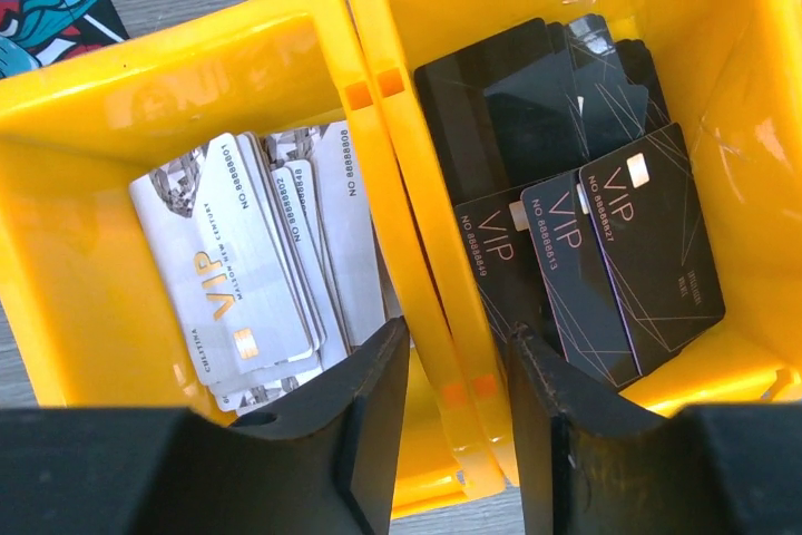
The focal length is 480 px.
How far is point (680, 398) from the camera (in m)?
0.155
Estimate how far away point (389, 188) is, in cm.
12.9
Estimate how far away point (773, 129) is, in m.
0.139
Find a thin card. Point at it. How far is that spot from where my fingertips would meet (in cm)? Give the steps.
Where the fingertips would meet: pixel (455, 332), depth ≈ 14.9 cm
Thin card: pixel (643, 205), depth ≈ 17.1 cm
Ahead = object depth - fingertip depth = 17.1 - 14.9 = 2.2 cm
Right of the fingertips ≈ 6.6 cm
Down from the fingertips ≈ -4.2 cm
Distance = √(ahead² + right² + down²) = √(2.2² + 6.6² + (-4.2)²) = 8.1 cm
